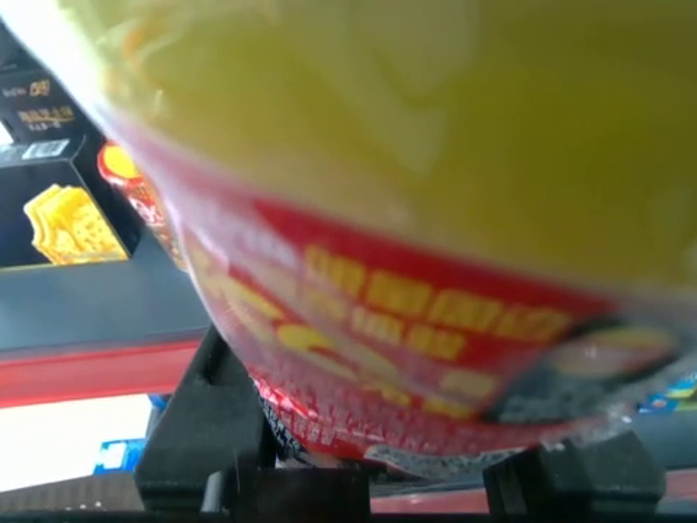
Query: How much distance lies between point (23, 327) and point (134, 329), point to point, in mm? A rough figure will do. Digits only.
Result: 92
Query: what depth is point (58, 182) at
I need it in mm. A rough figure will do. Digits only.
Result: 332
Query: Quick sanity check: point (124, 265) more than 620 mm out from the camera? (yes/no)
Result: No.
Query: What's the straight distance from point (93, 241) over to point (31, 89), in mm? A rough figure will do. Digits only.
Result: 202
